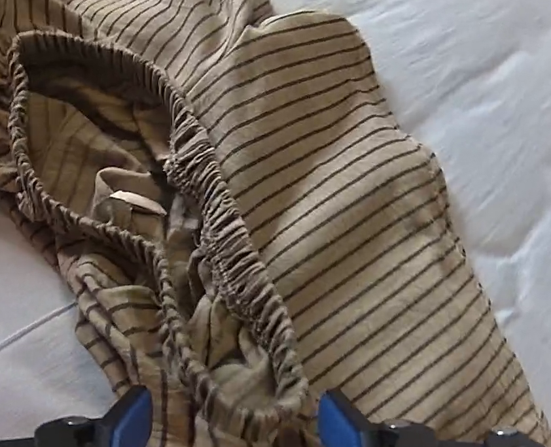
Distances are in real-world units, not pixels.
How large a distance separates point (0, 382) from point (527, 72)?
480mm

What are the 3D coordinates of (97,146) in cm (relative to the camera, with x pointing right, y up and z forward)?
(-8.6, 3.9, 22.6)

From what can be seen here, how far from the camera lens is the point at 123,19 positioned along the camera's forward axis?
29.6 cm

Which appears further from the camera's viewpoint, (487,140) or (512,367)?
(487,140)

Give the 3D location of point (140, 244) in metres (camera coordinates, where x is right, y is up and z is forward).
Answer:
(-0.057, -0.008, 0.201)

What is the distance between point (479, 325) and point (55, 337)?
0.246 meters

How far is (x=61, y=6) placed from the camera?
25.5cm

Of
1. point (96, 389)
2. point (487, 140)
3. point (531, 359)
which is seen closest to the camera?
point (96, 389)

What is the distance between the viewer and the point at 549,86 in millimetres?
398

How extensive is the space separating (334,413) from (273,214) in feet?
0.570

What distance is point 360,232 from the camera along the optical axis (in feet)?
0.917

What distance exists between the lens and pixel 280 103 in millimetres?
287

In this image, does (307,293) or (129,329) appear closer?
(129,329)

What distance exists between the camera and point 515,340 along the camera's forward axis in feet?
0.933

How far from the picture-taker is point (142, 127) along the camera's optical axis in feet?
0.762

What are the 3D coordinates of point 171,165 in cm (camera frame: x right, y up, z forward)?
(-4.7, 2.7, 21.8)

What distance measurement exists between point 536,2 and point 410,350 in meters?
0.450

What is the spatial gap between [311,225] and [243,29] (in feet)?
0.443

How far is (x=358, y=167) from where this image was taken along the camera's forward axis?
0.965 ft

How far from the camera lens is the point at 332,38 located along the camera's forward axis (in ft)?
1.018

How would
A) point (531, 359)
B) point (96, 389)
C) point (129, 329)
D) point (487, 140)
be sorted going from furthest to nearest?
1. point (487, 140)
2. point (531, 359)
3. point (96, 389)
4. point (129, 329)

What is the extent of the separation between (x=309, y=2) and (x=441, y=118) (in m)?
0.138

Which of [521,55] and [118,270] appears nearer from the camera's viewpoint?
[118,270]
